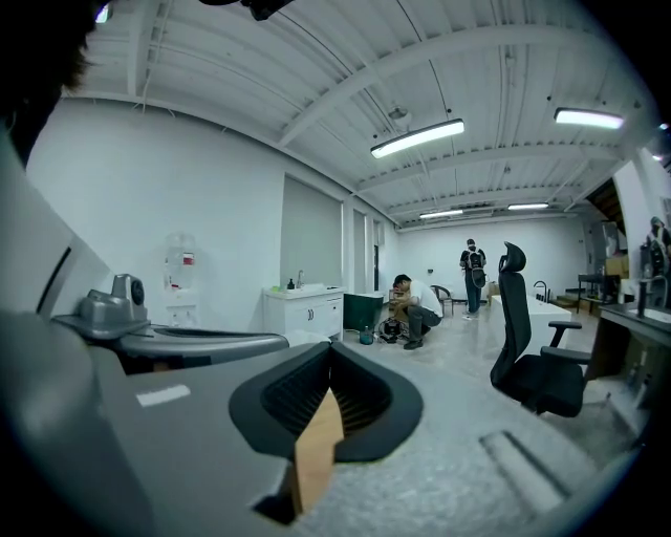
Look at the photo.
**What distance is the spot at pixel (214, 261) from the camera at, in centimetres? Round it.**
Around 138 cm.

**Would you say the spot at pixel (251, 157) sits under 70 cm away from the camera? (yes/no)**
no

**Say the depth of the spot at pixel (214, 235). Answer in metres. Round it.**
Roughly 1.38 m from the viewpoint.

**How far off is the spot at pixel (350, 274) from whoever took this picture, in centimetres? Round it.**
Its depth is about 317 cm.

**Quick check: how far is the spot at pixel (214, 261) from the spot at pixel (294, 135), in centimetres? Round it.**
About 169 cm apart.

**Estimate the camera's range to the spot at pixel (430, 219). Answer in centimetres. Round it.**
I'd estimate 415 cm.

